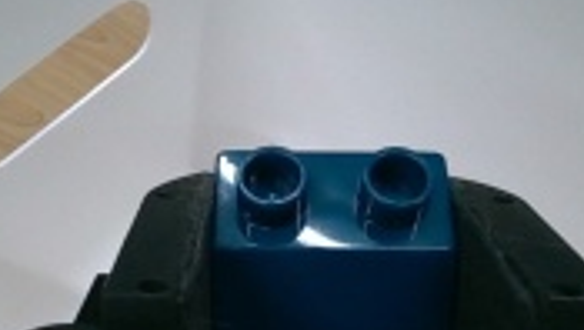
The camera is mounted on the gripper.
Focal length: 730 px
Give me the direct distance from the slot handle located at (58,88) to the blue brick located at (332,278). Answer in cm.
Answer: Best guess: 32.6 centimetres.
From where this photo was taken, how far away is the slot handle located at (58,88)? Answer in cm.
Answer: Depth: 38.8 centimetres.
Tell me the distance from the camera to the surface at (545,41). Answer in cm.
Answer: Depth: 21.8 centimetres.
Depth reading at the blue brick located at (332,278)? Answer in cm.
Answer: The blue brick located at (332,278) sits about 9.4 centimetres away.
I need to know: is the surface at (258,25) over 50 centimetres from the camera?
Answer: no
